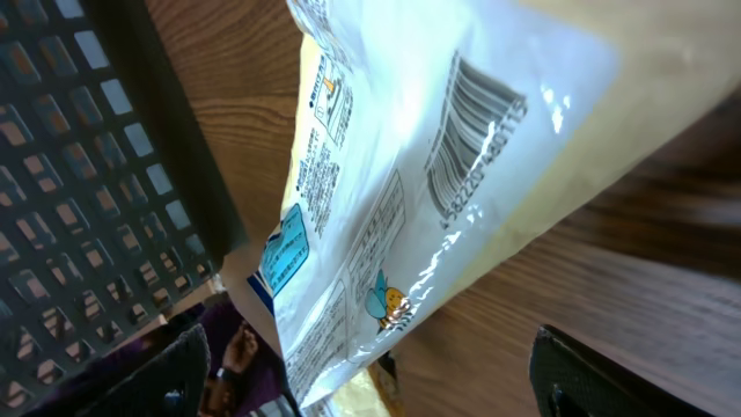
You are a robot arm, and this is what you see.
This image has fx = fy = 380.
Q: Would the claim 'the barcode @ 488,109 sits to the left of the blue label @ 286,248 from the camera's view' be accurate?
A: no
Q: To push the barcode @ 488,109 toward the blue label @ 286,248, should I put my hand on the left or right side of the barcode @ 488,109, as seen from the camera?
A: right
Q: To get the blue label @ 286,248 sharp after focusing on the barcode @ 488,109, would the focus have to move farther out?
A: yes
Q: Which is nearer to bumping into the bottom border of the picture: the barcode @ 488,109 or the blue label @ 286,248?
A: the blue label
